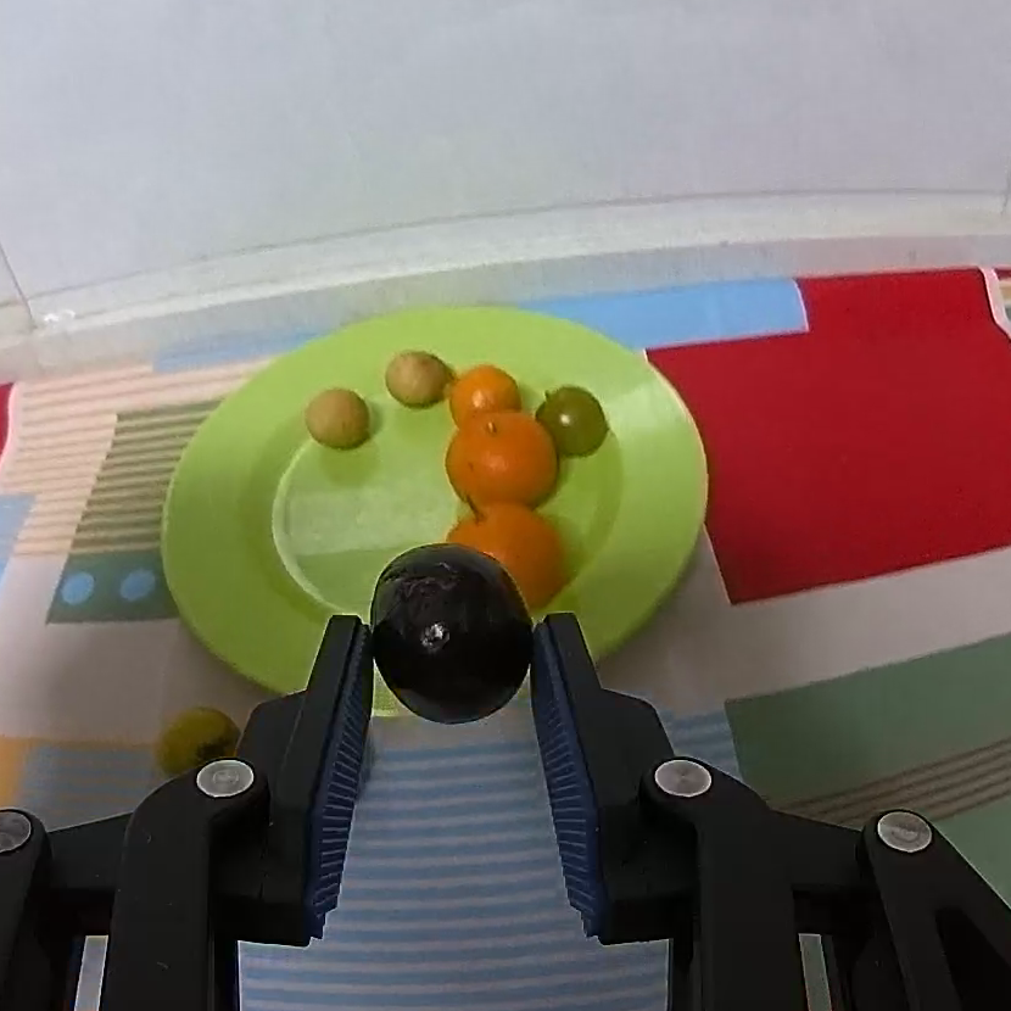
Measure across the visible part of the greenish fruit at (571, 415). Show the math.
Physical size ≈ 2.9 cm
Opposite edges: (554, 389), (594, 451)
Size in pixels = √((594 - 554)² + (451 - 389)²) = 74 px
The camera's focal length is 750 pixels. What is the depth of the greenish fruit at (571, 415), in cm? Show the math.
Distance = focal length · physical size / size in pixels = 750 · 2.9 / 74 = 29.4 cm
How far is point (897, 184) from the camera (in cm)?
34.3
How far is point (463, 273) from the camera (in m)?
0.366
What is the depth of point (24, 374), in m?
0.395
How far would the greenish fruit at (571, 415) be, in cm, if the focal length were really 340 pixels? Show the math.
Distance = focal length · physical size / size in pixels = 340 · 2.9 / 74 = 13.3 cm
